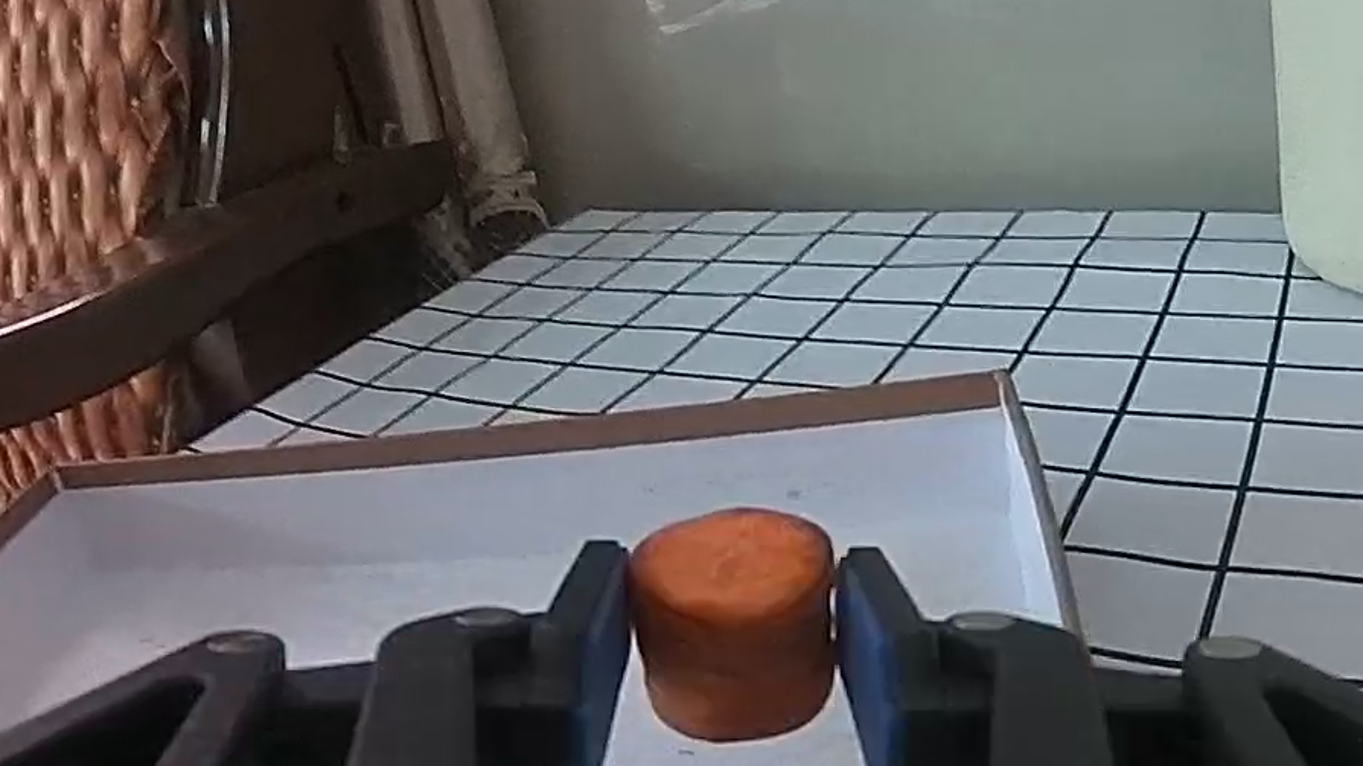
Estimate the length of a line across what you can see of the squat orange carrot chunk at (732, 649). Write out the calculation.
Actual span ≈ 2.8 cm
Edge pixels: (731, 509), (734, 742)
Span in pixels = √((734 - 731)² + (742 - 509)²) = 233 px
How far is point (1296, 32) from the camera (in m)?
0.389
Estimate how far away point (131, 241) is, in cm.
58.5
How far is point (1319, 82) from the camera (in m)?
0.383
